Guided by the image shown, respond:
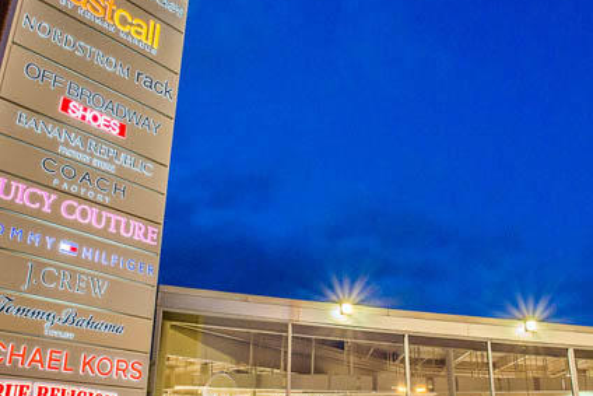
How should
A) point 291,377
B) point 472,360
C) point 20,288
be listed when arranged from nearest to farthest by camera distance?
point 20,288 < point 291,377 < point 472,360

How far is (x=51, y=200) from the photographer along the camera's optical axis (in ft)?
28.1

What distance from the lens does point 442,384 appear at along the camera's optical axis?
16410mm

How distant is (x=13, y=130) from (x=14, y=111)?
263mm

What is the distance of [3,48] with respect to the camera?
8665 mm

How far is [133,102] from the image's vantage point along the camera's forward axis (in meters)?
9.86

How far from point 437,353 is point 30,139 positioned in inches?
429

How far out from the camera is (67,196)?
876cm

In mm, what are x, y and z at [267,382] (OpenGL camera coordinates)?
(-601, -4049, -14452)

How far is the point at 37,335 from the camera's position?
318 inches

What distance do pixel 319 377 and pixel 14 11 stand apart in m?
9.95

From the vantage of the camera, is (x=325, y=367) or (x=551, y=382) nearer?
(x=325, y=367)

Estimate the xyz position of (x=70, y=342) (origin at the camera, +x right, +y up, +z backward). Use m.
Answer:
(-2.82, -1.80, -8.37)

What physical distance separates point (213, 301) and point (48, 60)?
6.28m

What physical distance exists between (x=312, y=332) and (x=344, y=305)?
101 centimetres

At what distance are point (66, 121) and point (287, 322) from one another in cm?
696

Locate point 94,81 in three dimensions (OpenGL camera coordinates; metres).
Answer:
(-2.90, 1.68, -9.47)

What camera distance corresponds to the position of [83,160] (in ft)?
29.6

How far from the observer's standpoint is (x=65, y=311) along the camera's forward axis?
27.5 feet

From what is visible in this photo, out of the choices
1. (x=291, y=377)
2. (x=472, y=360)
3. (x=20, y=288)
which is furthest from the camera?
(x=472, y=360)

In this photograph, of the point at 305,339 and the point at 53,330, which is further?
the point at 305,339

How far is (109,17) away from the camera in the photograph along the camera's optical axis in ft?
32.7

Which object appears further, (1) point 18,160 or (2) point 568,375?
(2) point 568,375
